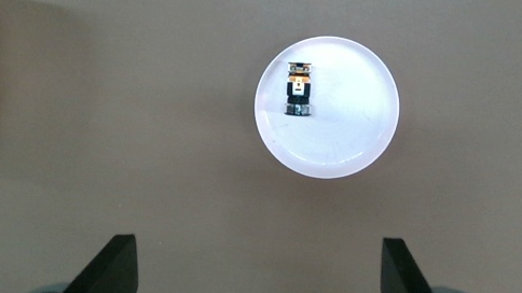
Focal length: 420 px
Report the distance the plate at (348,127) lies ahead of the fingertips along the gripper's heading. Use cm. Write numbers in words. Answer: thirty-nine centimetres
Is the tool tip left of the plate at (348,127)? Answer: yes
